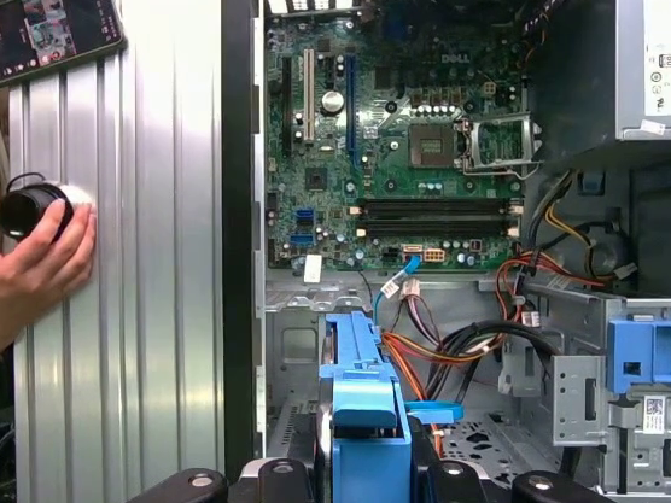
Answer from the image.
Q1. From where this photo was taken, how far away is the metal drive cage at [653, 454]? (Unit: inches) Digits only.
A1. 12.4

Q2. In terms of depth, which comes first from the camera: the ribbed metal worktop at [149, 319] or the grey power-supply box at [661, 59]?
A2. grey power-supply box

Q3. Depth to the smartphone at [40, 27], please. (Unit: inches) Digits only.
A3. 18.4

Q4. Give the 3D distance separating the open computer case at [390, 210] and the smartphone at [40, 27]. (Unit: inches) Digits only.
A4. 15.6

Q5. Tell me the distance from the camera to the surface at [619, 189]. (Unit: inches) Digits only.
A5. 18.3

Q6. For this image, determine the depth of the blue-framed disk at [361, 432]. (Unit: inches) Digits only.
A6. 5.1

